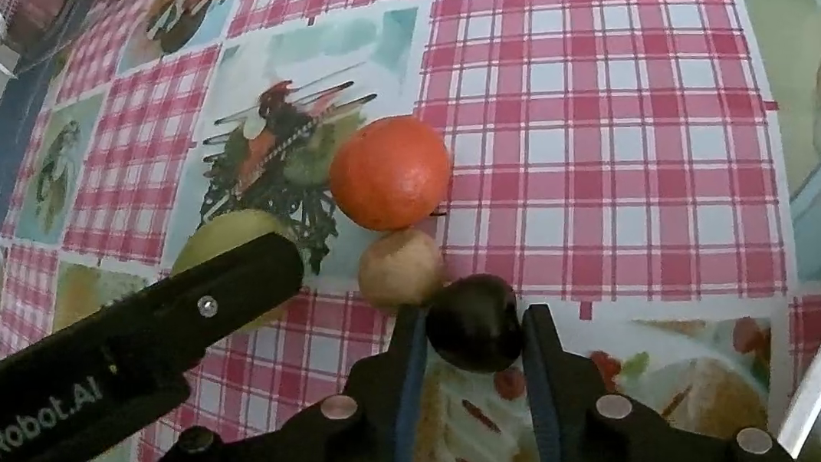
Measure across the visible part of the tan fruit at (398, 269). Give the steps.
True span ≈ 2.5 cm
Opposite edges: (357, 281), (442, 258)
Span in pixels = √((442 − 357)² + (281 − 258)²) = 88 px
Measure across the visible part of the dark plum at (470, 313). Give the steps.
True span ≈ 2.6 cm
Opposite edges: (464, 278), (481, 373)
Span in pixels = √((481 − 464)² + (373 − 278)²) = 97 px
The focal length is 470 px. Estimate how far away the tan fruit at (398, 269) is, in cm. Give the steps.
Depth = focal length × true span ÷ span in pixels = 470 × 2.5 ÷ 88 = 13.4 cm
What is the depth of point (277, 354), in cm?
15.1
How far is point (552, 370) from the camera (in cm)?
9.2
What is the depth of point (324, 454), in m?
0.07
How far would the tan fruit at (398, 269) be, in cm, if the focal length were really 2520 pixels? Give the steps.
Depth = focal length × true span ÷ span in pixels = 2520 × 2.5 ÷ 88 = 71.6 cm
